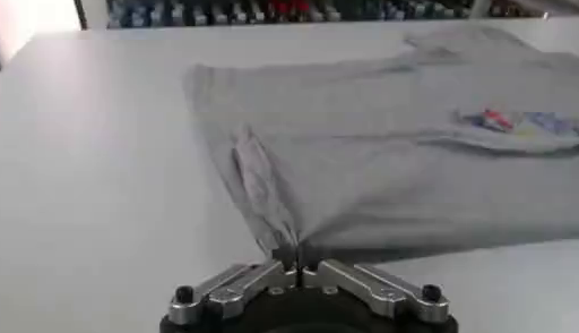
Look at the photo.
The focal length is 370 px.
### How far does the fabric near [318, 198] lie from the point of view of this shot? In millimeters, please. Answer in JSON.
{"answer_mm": 273}

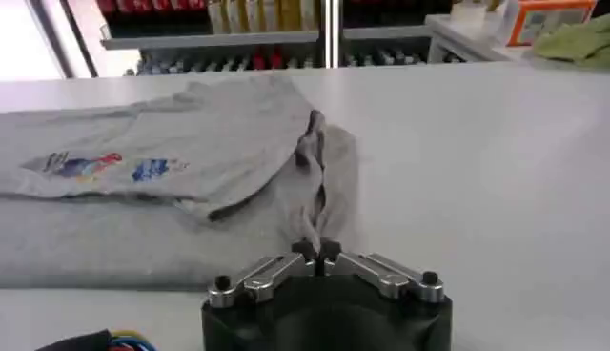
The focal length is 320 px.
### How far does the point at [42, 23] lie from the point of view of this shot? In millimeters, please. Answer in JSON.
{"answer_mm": 1757}

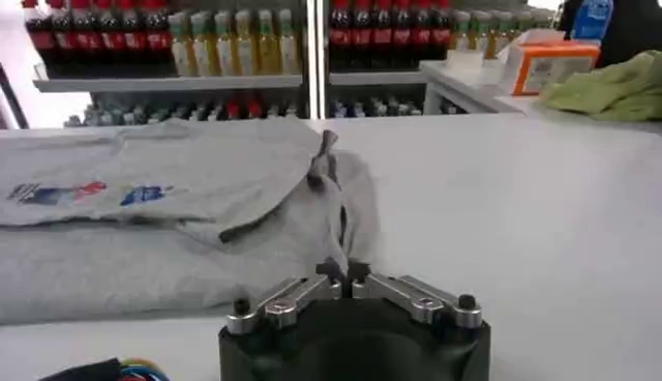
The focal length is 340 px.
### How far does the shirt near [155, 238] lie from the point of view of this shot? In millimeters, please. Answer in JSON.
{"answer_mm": 266}

